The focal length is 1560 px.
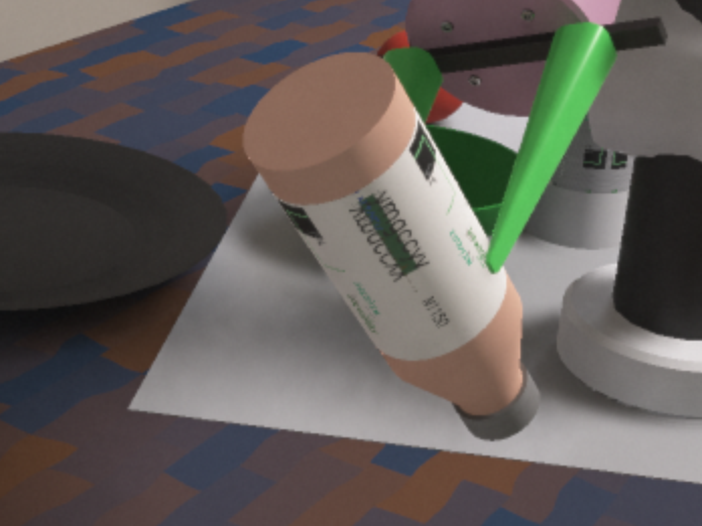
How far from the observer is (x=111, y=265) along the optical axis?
93.3 cm

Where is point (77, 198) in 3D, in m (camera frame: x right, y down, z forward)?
(-0.174, -0.041, 1.017)

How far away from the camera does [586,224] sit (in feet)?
3.30

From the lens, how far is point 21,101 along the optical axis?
1181 mm

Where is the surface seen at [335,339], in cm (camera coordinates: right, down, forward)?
(-0.8, 4.3, 87.6)

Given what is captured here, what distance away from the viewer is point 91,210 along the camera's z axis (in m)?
1.00

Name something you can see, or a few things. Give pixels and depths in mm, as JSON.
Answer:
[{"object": "bottle", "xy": [394, 234], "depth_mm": 482}]

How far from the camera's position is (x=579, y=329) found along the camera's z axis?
0.84 metres

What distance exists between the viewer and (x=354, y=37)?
1398 millimetres

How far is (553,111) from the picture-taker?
1.775 feet

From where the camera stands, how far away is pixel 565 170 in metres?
0.99
